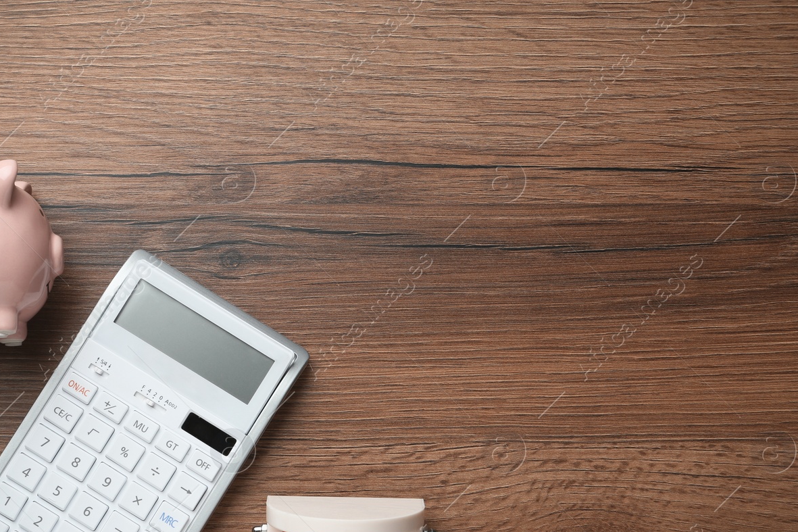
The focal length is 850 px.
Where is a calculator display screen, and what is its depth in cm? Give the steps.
Position in the image: (193, 341)
Edges: (128, 301), (260, 382)
Size in pixels = sqrt((260 - 128)^2 + (382 - 301)^2) = 155 px
Physical size ≈ 7.9 cm
Depth = focal length * physical size / size in pixels = 850 * 7.9 / 155 = 43.3 cm
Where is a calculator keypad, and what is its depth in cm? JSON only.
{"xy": [94, 501], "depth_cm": 43.5}
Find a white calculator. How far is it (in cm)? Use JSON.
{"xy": [128, 449], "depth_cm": 43.5}
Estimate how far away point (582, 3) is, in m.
0.47
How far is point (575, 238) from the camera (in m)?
0.46
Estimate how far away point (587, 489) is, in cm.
45.5
